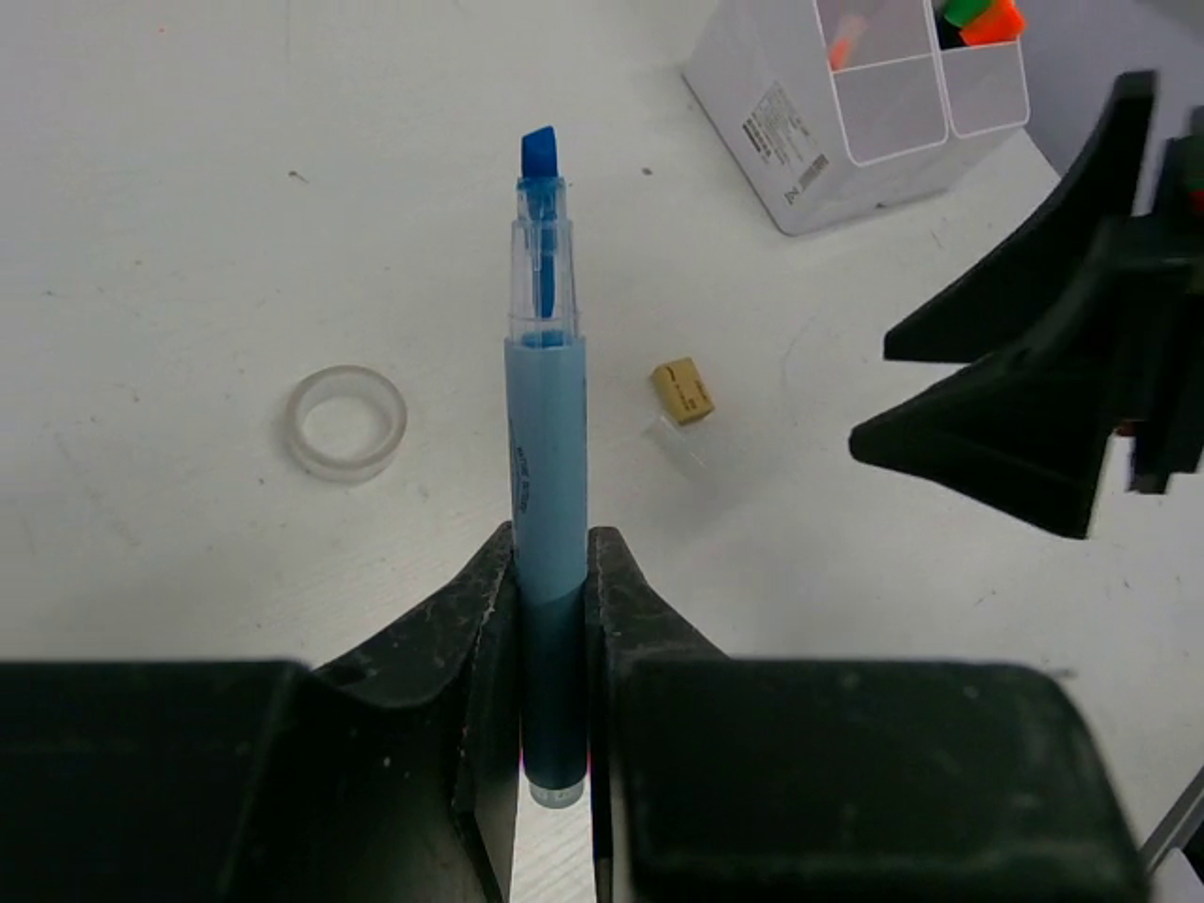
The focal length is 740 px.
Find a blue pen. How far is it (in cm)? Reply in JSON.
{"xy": [546, 347], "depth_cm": 9.7}
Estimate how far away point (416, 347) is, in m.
0.365
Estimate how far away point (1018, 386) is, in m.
0.215
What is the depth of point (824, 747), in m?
0.032
